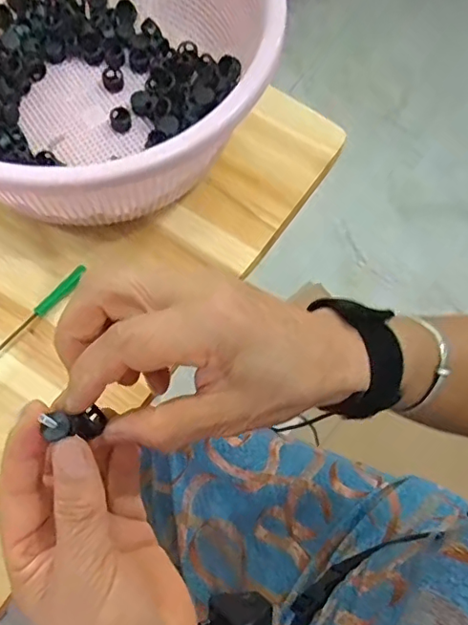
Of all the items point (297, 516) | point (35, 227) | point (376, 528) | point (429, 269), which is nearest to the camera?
point (35, 227)

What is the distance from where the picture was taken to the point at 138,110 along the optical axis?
0.48 metres

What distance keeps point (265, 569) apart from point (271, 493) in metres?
0.08

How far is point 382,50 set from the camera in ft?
5.21

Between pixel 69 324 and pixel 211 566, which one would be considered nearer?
pixel 69 324

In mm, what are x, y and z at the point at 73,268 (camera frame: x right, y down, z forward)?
(-121, -28, 419)

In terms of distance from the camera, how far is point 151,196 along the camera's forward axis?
40.0cm

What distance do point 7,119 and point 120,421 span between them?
1.049 ft

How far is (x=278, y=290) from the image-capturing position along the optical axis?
1.41 meters

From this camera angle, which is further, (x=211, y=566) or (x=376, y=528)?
(x=211, y=566)

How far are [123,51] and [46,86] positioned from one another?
0.233ft

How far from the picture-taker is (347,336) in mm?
265

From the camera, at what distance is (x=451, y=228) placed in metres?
1.36

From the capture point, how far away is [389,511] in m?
0.51

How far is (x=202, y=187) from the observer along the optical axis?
0.46m

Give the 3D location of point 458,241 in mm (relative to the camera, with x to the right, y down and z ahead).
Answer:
(539, -153, 1368)

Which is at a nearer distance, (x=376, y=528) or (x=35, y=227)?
(x=35, y=227)

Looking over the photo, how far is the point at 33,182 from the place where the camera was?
0.34 meters

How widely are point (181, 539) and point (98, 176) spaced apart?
0.43 meters

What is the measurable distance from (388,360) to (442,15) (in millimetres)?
1506

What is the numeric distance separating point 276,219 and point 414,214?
1.01 m

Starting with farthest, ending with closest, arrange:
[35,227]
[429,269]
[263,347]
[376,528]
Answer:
[429,269] > [376,528] > [35,227] > [263,347]

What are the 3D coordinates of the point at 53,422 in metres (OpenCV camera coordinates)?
(-0.077, 0.048, 0.224)
